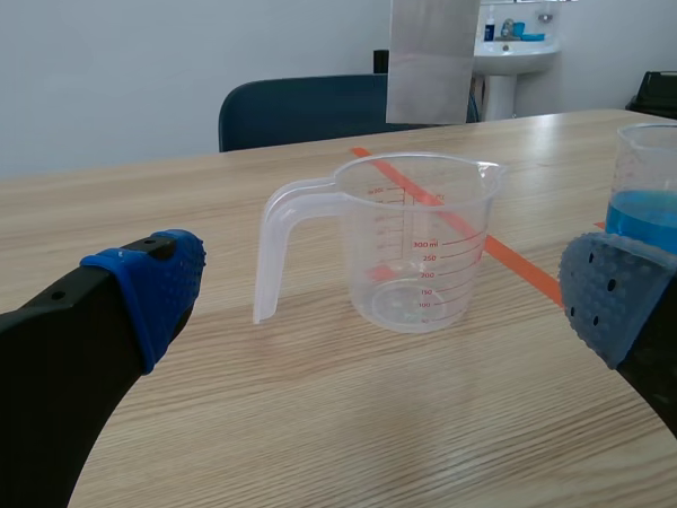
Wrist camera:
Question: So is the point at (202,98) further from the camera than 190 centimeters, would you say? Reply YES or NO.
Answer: NO.

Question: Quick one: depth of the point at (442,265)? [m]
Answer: 0.23 meters.

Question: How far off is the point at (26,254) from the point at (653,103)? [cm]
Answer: 265 centimeters.

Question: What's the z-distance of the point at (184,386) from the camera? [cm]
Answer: 23 centimeters.

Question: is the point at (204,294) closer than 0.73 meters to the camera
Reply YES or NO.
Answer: YES.

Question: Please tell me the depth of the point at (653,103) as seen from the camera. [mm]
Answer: 2157 millimeters.

